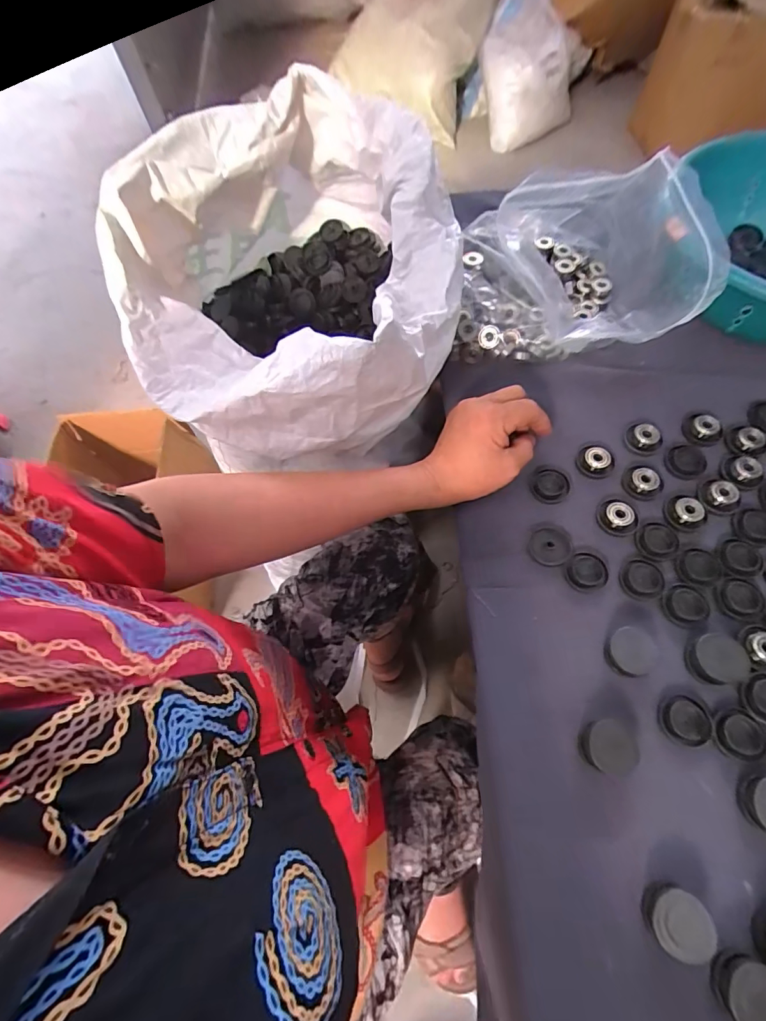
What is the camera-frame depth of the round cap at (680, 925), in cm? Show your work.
Edges: (658, 884), (704, 965)
Actual size across the view ≈ 5.4 cm
Size in pixels = √((704 - 658)² + (965 - 884)²) = 93 px
Focal length ≈ 440 px
Depth = focal length × actual size / size in pixels = 440 × 5.4 / 93 = 25.5 cm
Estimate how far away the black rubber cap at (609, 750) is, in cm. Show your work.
Edges: (578, 746), (638, 747)
Actual size across the view ≈ 4.0 cm
Size in pixels = √((638 - 578)² + (747 - 746)²) = 60 px
Depth = focal length × actual size / size in pixels = 440 × 4.0 / 60 = 29.3 cm
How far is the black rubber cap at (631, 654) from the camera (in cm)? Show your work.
Edges: (605, 651), (657, 651)
Actual size across the view ≈ 3.8 cm
Size in pixels = 657 - 605 = 52 px
Depth = focal length × actual size / size in pixels = 440 × 3.8 / 52 = 32.2 cm
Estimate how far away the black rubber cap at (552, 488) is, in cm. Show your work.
Edges: (529, 485), (570, 485)
Actual size across the view ≈ 3.6 cm
Size in pixels = 570 - 529 = 41 px
Depth = focal length × actual size / size in pixels = 440 × 3.6 / 41 = 38.6 cm
